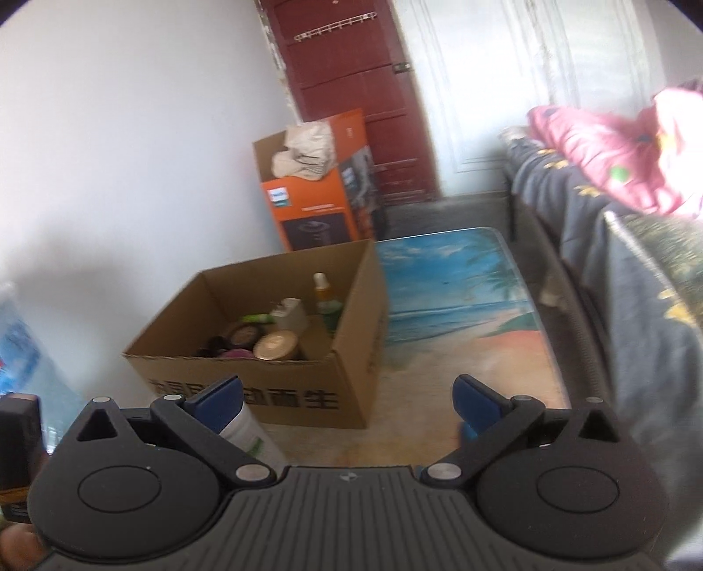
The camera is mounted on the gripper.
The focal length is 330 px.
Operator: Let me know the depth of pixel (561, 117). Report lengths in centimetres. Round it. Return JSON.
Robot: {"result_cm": 67}
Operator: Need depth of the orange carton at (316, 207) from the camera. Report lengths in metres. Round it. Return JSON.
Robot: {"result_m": 1.45}
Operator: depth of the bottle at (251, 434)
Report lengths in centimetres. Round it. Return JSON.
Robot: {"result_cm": 25}
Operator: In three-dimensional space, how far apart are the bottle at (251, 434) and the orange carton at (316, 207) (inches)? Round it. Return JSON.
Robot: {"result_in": 51}
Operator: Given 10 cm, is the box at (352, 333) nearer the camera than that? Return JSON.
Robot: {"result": false}
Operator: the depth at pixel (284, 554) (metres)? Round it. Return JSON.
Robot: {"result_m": 0.04}
